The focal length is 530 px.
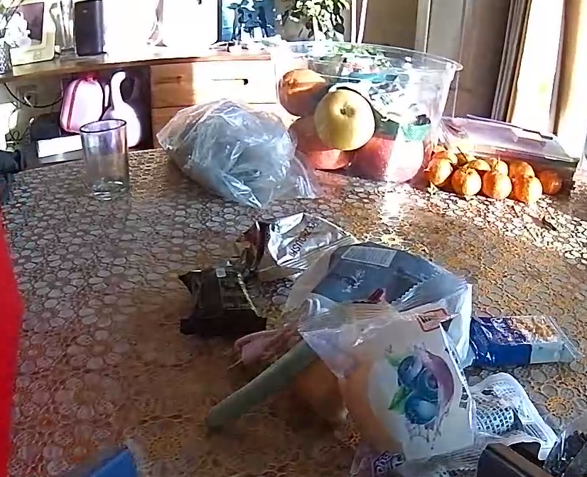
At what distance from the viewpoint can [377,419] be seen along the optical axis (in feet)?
0.75

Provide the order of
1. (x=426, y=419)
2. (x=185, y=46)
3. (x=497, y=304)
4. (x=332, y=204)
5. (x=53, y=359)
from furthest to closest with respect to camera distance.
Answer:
(x=185, y=46) → (x=332, y=204) → (x=497, y=304) → (x=53, y=359) → (x=426, y=419)

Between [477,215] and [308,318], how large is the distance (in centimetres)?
35.0

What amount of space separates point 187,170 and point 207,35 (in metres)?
1.49

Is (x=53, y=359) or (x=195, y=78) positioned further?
(x=195, y=78)

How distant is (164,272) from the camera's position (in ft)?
1.42

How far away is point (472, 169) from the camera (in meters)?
0.61

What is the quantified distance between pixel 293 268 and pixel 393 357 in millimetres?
180

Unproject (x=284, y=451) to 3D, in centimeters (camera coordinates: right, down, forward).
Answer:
(-0.5, 11.2, 26.7)

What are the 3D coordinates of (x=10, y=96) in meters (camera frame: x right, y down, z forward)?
(-1.085, -0.586, 1.807)

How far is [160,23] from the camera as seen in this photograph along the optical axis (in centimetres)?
185.7

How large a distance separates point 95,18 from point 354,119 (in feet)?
5.10

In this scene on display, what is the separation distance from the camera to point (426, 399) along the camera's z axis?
229mm

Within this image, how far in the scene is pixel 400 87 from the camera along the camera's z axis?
0.59 meters

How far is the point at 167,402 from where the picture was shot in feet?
0.98

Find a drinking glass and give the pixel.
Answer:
(106, 159)

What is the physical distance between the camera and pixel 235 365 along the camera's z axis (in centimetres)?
32.0

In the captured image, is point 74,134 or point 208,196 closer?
point 208,196
